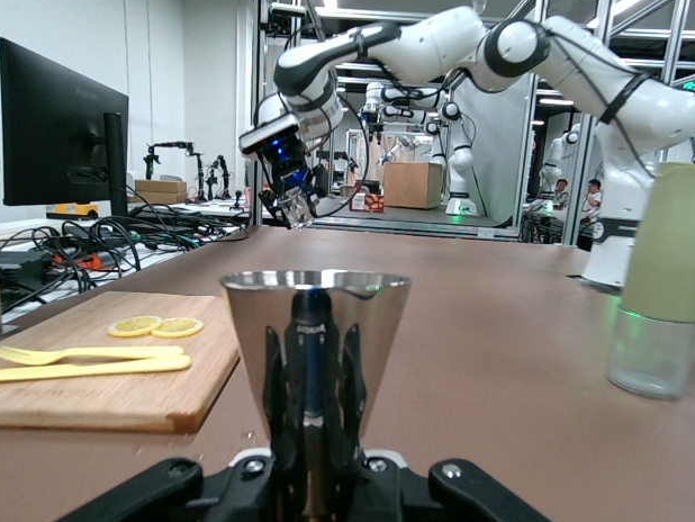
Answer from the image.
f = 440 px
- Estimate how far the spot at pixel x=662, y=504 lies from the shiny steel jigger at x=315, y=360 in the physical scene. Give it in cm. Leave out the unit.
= 32.1
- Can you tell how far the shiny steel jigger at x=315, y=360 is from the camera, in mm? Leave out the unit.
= 91
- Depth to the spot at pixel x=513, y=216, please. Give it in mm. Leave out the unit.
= 2237
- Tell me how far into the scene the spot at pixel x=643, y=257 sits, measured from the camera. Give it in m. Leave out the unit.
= 0.426
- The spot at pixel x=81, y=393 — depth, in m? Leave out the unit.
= 0.351
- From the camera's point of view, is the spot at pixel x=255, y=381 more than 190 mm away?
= No
